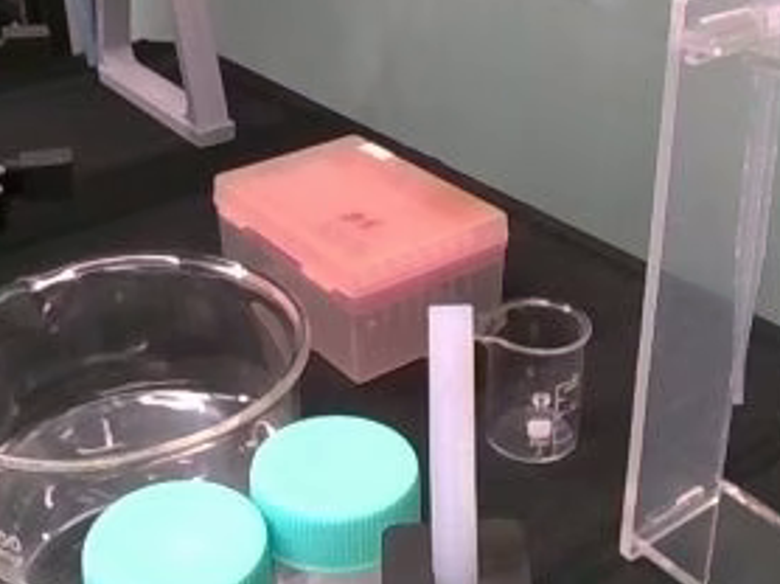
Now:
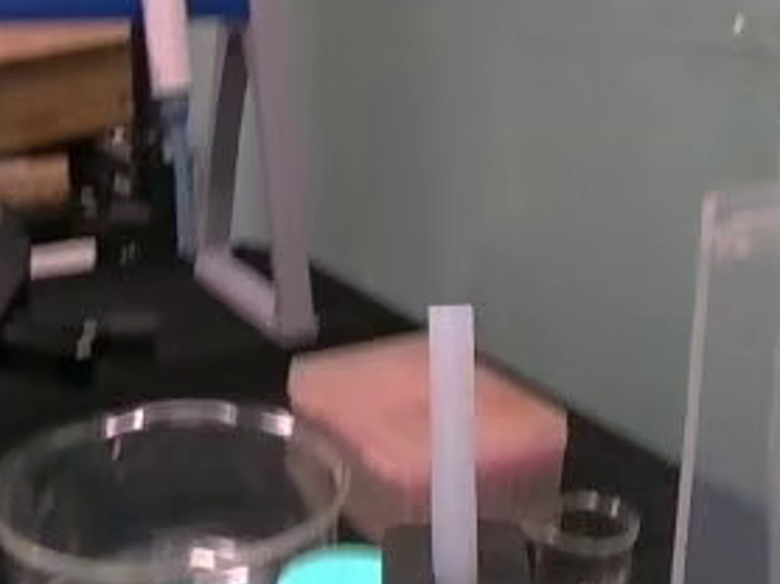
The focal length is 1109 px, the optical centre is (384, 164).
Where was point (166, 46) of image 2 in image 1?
out of view
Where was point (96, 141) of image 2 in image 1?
out of view
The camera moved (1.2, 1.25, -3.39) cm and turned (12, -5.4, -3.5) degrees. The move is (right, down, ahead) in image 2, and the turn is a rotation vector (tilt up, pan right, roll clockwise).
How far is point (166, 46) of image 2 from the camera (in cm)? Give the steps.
Match in image 1: out of view, so can't triangulate
Depth by eye ≈ 66.2 cm
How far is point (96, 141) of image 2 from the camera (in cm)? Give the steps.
Match in image 1: out of view, so can't triangulate
Depth by eye ≈ 194.8 cm
